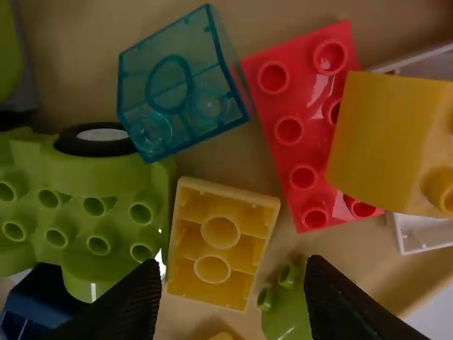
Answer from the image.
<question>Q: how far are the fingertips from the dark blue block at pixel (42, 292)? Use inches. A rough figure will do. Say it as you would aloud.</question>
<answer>Three inches</answer>
